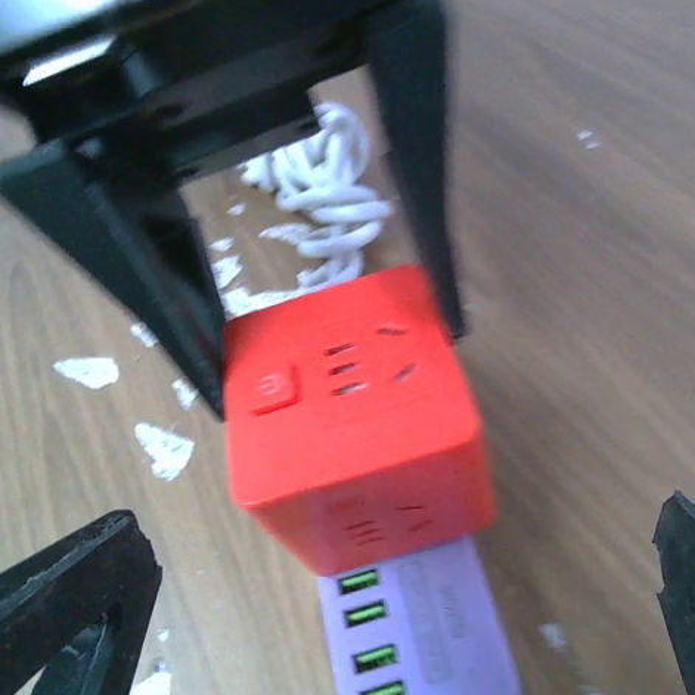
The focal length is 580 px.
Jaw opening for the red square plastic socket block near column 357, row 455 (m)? 0.059 m.
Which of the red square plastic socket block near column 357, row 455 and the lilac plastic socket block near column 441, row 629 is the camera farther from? The lilac plastic socket block.
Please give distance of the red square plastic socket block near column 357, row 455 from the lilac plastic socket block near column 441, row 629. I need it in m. 0.069 m.
